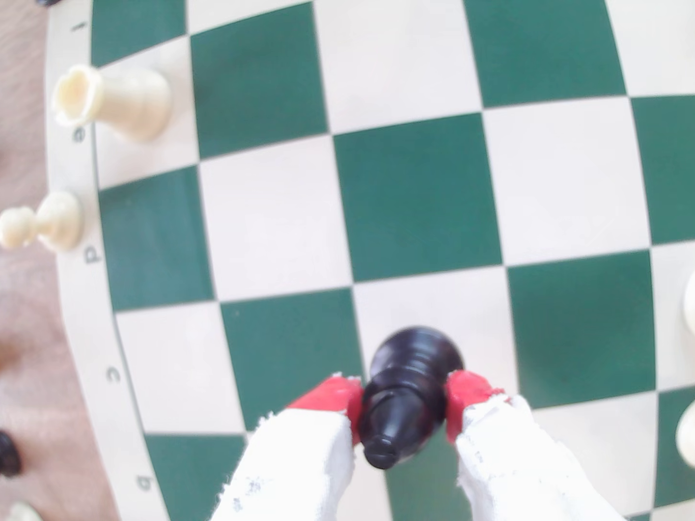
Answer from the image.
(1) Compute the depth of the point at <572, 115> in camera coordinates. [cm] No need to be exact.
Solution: Roughly 13 centimeters.
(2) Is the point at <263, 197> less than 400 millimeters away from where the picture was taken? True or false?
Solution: True.
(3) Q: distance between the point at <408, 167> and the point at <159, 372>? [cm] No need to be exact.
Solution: Around 9 centimeters.
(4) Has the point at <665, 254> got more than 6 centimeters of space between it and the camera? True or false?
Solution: True.
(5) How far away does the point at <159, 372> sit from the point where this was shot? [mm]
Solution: Close to 162 millimeters.
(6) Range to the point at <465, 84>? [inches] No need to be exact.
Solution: It's roughly 5 inches from the lens.
